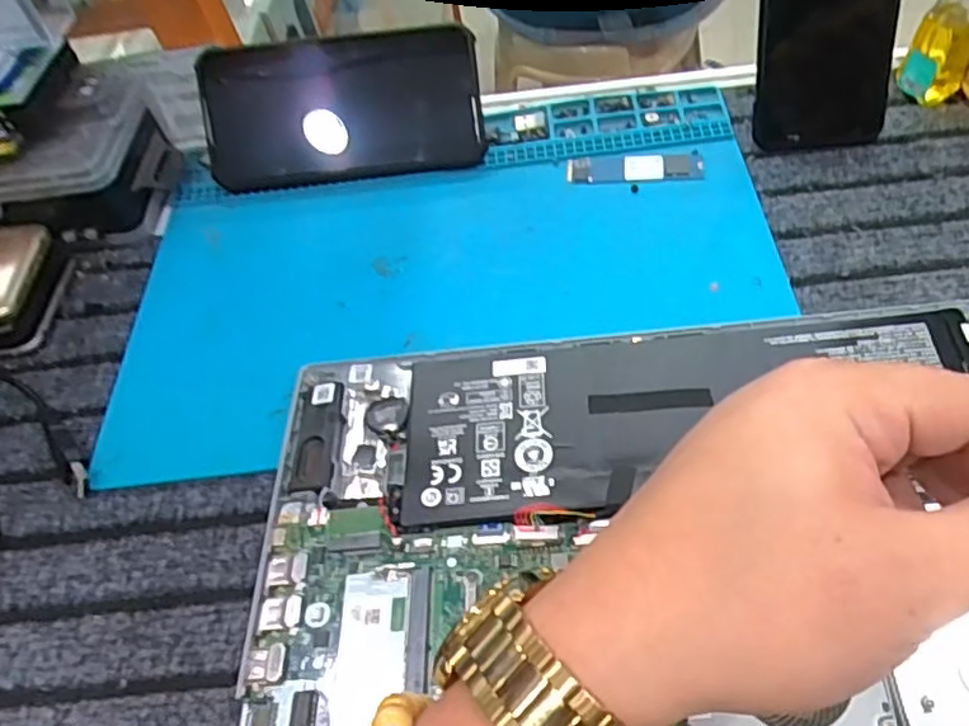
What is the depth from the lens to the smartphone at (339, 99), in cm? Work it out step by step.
Opposite edges: (203, 120), (480, 89)
Real span across the line of sight ~ 16.5 cm
Span in pixels = sqrt((480 - 203)**2 + (120 - 89)**2) = 279 px
Focal length ~ 740 px
Depth = focal length * real span / span in pixels = 740 * 16.5 / 279 = 43.8 cm
